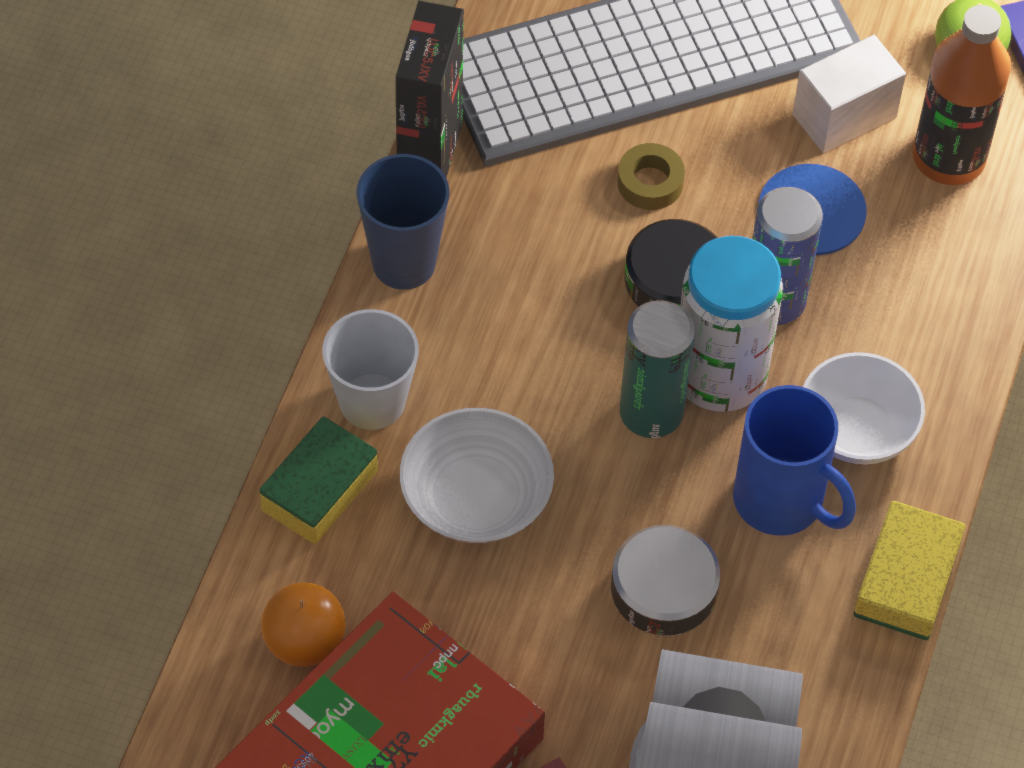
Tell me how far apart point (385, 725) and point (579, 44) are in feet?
2.275

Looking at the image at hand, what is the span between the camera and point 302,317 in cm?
368.2

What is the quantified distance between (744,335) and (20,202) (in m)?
1.525

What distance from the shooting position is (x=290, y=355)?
3654 millimetres

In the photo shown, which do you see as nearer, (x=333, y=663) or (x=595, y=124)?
(x=333, y=663)

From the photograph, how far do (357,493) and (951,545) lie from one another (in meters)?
0.477

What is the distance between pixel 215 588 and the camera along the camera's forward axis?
8.102 ft

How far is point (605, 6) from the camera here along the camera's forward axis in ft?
9.055

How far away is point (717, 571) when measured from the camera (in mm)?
2450

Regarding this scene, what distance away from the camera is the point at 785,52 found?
2738 mm

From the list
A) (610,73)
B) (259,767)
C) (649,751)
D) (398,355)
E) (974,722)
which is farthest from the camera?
(974,722)

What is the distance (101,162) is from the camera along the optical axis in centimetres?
379.1

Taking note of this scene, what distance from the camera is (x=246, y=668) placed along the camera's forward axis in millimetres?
2434

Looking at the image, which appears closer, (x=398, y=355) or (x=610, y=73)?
(x=398, y=355)

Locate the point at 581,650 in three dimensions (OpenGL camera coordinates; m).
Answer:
(0.055, -0.210, -2.448)

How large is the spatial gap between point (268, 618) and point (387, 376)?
26.5 cm

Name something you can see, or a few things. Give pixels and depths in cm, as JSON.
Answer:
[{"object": "box", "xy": [431, 85], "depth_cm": 253.5}, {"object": "keyboard", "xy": [633, 65], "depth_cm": 272.7}]

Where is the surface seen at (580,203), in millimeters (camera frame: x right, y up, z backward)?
(59, 155, -2670)
